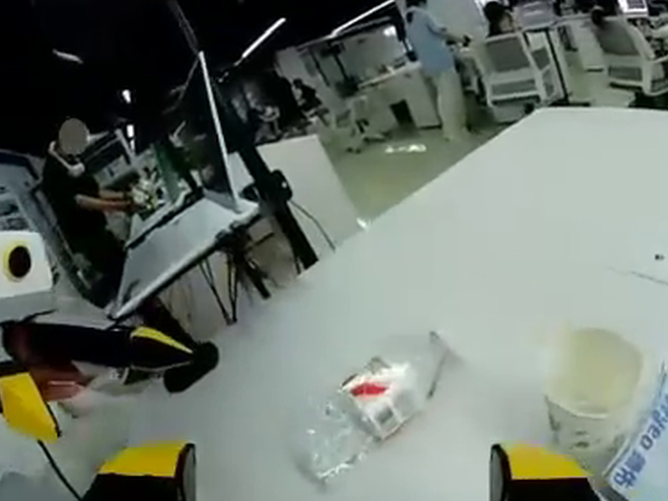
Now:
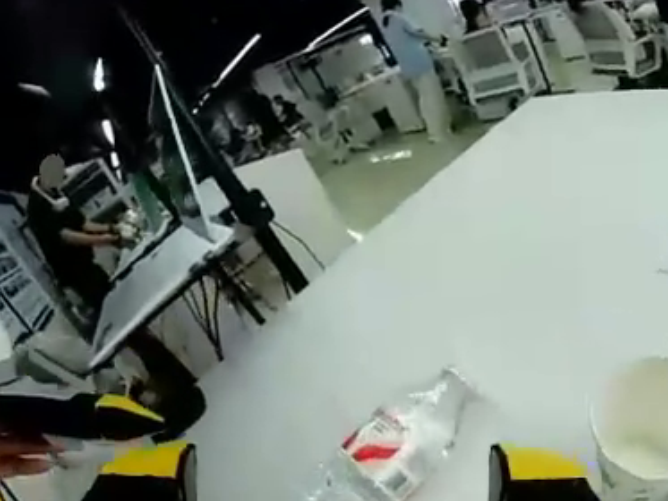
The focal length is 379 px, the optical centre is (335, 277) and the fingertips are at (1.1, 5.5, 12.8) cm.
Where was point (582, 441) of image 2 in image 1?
[539, 395]
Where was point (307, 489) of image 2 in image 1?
[306, 421]
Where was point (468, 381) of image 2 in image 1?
[449, 343]
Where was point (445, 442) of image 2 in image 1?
[427, 389]
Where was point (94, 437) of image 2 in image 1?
[123, 365]
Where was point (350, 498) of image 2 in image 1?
[343, 428]
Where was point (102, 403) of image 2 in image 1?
[138, 333]
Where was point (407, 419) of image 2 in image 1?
[397, 366]
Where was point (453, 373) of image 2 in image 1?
[438, 335]
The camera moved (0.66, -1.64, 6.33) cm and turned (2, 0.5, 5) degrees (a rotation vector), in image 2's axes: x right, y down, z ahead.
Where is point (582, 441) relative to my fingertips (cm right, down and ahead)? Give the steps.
In image 1: (539, 395)
Lens distortion: too large to triangulate
Depth by eye: about 19.7 cm
Right of the camera: about 16.7 cm
Down from the camera: about 11.0 cm
From the fingertips = (right, down, depth) - fingertips = (16.7, 11.0, 19.7) - (1.1, 5.5, 12.8) = (15.6, 5.5, 6.9) cm
Is that point where the fingertips would close? no
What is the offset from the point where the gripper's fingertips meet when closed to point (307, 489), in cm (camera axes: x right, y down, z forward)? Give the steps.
In image 1: (306, 421)
Lens distortion: too large to triangulate
Depth by eye: about 28.3 cm
Right of the camera: about -2.4 cm
Down from the camera: about 17.9 cm
From the fingertips = (right, down, depth) - fingertips = (-2.4, 17.9, 28.3) - (1.1, 5.5, 12.8) = (-3.5, 12.4, 15.5) cm
Is that point where the fingertips would close? no
